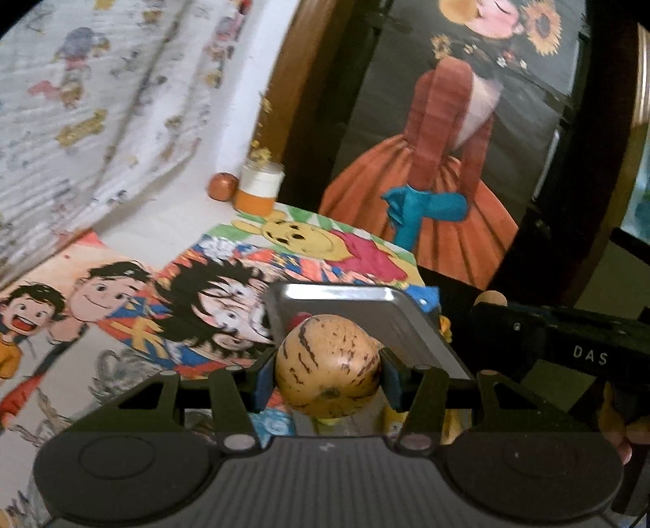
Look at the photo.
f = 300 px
[request] i need the depth for the orange-and-white jar near <260, 187>
Answer in a sentence.
[reply] In this image, the depth of the orange-and-white jar near <260, 187> is roughly 53.5 cm.
[request] Which sits closer to the camera, the shiny metal tray near <345, 297> or the painting near <447, 163>, in this frame? Answer in a sentence.
[reply] When the shiny metal tray near <345, 297> and the painting near <447, 163> are compared by distance to the camera, the closer is the shiny metal tray.
[request] I'm trying to figure out if the small orange ball near <222, 186> or the cartoon-print cloth near <122, 293> is closer to the camera. Which? Answer in a sentence.
[reply] Of the cartoon-print cloth near <122, 293> and the small orange ball near <222, 186>, the one nearer the lens is the cartoon-print cloth.
[request] Is pixel <226, 95> at a shallower depth than pixel <397, 205>?
[reply] Yep
[request] closer to camera: pixel <184, 361> or pixel <226, 236>? Answer in a sentence.
[reply] Measured from the camera, the closer of pixel <184, 361> and pixel <226, 236> is pixel <184, 361>.
[request] What's the distance from my viewpoint to pixel <492, 314>? Answer in a sentence.
[reply] Pixel <492, 314> appears at a camera distance of 19.1 cm.
[request] Figure out whether pixel <345, 392> or pixel <223, 67> is nearer the camera. Answer in a sentence.
[reply] Of pixel <223, 67> and pixel <345, 392>, nearest the camera position is pixel <345, 392>.
